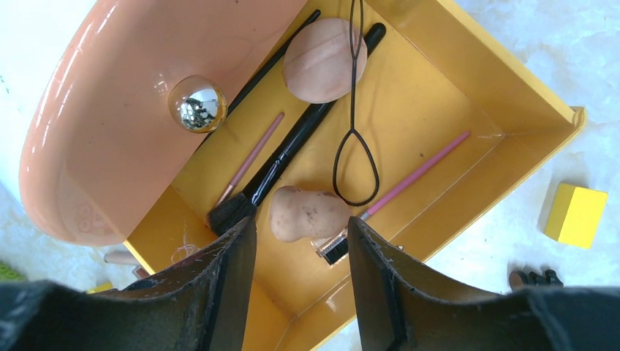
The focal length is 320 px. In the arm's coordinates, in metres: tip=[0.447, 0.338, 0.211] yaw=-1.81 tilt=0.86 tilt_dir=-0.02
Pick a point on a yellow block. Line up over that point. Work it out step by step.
Yellow block: at (577, 208)
Spot straight below the gripper: (324, 206)
Error right in the image ≈ 0.197 m
Error up in the image ≈ -0.006 m
Image right, in the arm's axes = (cos(yaw), sin(yaw)) = (cos(-1.81), sin(-1.81)) = (-0.237, -0.972)
Image up, in the arm's axes = (-sin(yaw), cos(yaw)) = (0.972, -0.237)
Move = error right · image right + error up · image up = 0.197 · (-0.237, -0.972) + (-0.006) · (0.972, -0.237) = (-0.053, -0.190) m
Target = tip + move = (0.447, 0.338) + (-0.053, -0.190) = (0.394, 0.148) m
Distance to move = √((-0.053)² + (-0.190)²) = 0.197 m
Lined up before the move (within 0.02 m)? 0.197 ≥ 0.02, so no
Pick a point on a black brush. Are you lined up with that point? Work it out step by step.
Black brush: at (240, 206)
Spot straight below the gripper: (324, 206)
Error right in the image ≈ -0.067 m
Error up in the image ≈ -0.004 m
Image right, in the arm's axes = (cos(yaw), sin(yaw)) = (cos(-1.81), sin(-1.81)) = (-0.237, -0.972)
Image up, in the arm's axes = (-sin(yaw), cos(yaw)) = (0.972, -0.237)
Move = error right · image right + error up · image up = -0.067 · (-0.237, -0.972) + (-0.004) · (0.972, -0.237) = (0.012, 0.066) m
Target = tip + move = (0.447, 0.338) + (0.012, 0.066) = (0.459, 0.404) m
Distance to move = √(0.012² + 0.066²) = 0.067 m
Lined up (within 0.02 m)? 0.067 ≥ 0.02, so no
